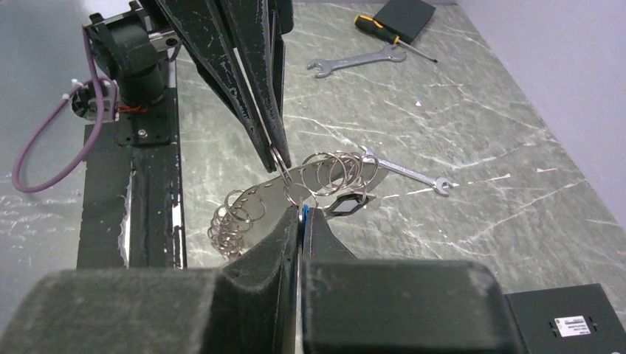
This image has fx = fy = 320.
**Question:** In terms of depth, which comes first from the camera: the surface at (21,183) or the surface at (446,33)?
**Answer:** the surface at (21,183)

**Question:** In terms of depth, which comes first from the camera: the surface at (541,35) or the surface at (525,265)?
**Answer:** the surface at (525,265)

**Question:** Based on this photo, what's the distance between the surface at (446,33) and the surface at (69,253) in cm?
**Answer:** 83.4 cm

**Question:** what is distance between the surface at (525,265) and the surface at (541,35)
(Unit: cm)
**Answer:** 47.9 cm

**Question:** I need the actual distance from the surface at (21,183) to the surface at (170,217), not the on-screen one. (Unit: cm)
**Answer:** 19.7 cm

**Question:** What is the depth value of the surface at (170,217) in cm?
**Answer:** 42.4 cm

